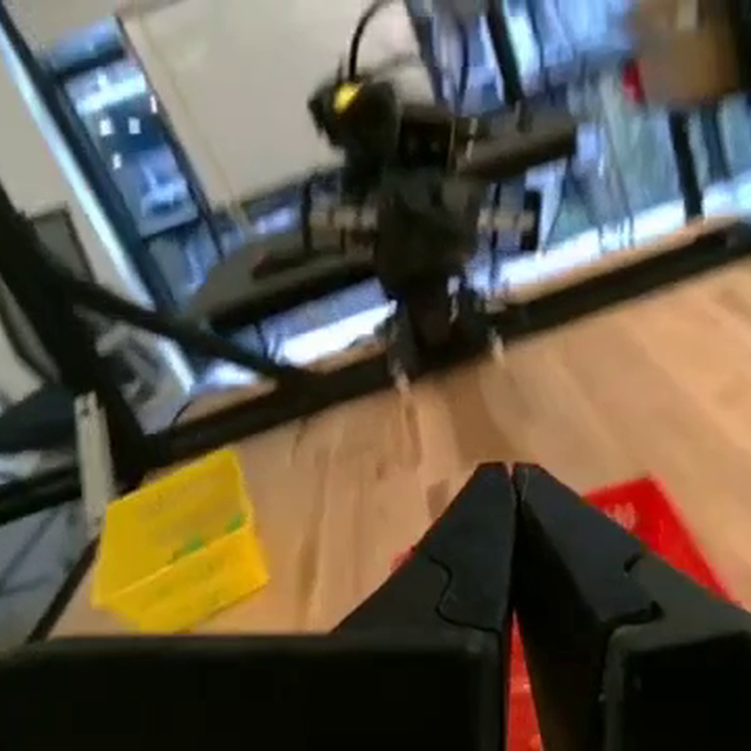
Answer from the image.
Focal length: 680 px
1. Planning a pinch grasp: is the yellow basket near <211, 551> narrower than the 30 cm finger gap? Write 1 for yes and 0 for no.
1
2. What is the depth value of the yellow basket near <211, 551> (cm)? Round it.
About 46 cm
